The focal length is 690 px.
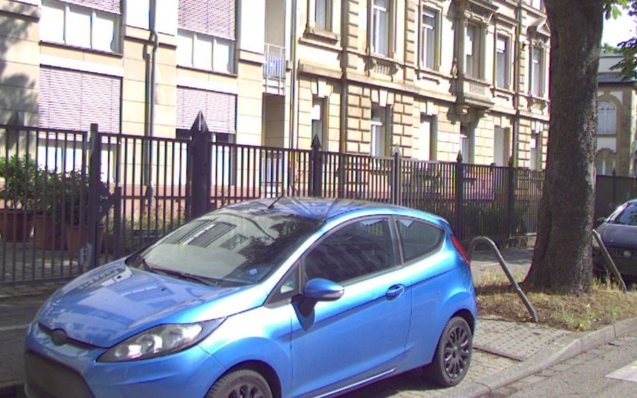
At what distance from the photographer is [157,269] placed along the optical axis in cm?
454

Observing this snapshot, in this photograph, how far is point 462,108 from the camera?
27.6 meters

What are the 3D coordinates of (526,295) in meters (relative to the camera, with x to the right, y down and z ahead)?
(2.52, 1.14, 8.85)

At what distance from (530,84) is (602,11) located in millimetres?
24154

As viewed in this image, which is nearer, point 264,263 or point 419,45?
point 264,263

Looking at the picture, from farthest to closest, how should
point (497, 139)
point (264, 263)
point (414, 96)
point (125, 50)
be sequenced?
point (497, 139) → point (414, 96) → point (125, 50) → point (264, 263)

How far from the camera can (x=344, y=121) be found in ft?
72.5

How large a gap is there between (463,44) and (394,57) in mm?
4836

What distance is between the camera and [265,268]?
15.1ft

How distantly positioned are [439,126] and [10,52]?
56.3 ft

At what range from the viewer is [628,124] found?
43809 mm

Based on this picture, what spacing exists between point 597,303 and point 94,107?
1102cm

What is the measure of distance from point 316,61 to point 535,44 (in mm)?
15371

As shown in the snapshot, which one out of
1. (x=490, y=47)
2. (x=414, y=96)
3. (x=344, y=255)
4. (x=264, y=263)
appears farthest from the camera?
(x=490, y=47)

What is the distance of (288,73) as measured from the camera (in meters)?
20.1

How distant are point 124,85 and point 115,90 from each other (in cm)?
25

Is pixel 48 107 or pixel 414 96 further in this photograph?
pixel 414 96

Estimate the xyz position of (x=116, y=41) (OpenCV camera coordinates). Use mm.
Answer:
(-4769, -3585, 15691)

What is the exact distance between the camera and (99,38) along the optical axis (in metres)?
15.4

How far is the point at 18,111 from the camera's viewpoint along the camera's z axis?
13.5m

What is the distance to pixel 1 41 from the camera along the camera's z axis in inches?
525

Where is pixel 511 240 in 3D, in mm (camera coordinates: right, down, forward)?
(4697, 980, 17713)

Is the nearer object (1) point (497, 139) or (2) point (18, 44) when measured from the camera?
(2) point (18, 44)
